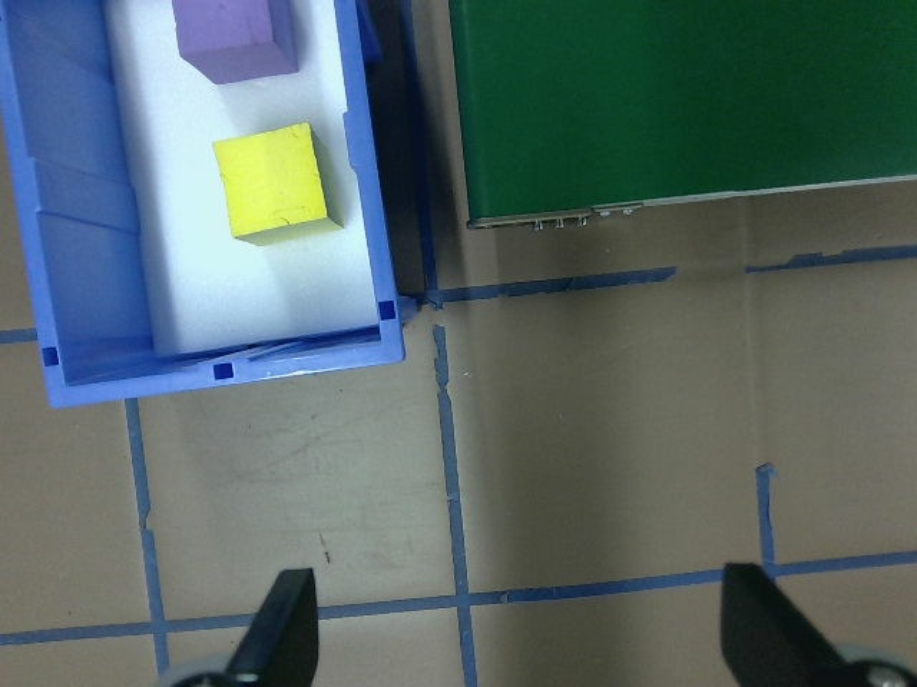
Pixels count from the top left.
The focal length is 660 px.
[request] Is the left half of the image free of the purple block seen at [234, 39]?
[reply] No
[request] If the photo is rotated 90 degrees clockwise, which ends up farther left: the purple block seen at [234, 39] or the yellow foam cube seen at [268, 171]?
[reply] The yellow foam cube
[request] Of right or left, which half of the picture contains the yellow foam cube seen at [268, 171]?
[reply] Left
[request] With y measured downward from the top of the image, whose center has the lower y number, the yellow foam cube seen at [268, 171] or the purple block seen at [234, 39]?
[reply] The purple block
